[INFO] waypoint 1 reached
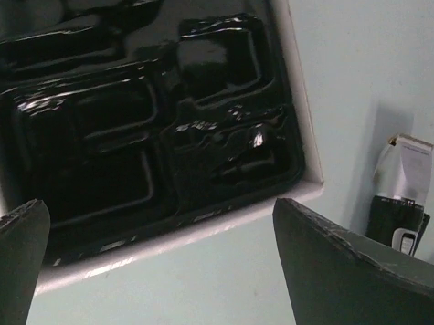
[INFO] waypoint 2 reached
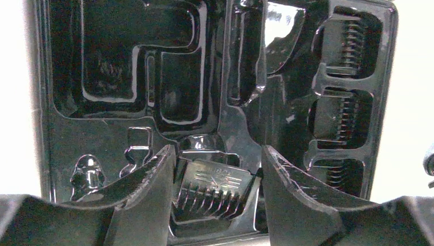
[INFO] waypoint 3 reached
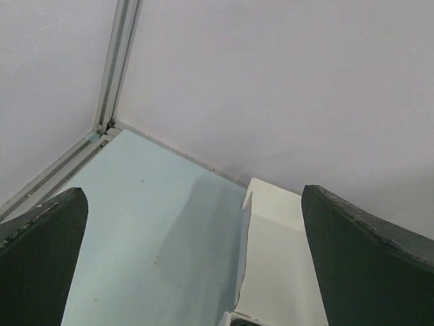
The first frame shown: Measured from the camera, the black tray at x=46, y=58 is 21 centimetres away.
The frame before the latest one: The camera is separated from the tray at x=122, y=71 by 17 centimetres.
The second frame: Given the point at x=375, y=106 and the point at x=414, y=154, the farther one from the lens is the point at x=414, y=154.
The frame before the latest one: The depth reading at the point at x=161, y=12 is 17 centimetres.
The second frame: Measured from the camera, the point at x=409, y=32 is 27 centimetres away.
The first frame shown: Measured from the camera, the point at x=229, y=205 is 26 centimetres away.
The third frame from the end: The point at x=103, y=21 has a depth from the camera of 23 centimetres.
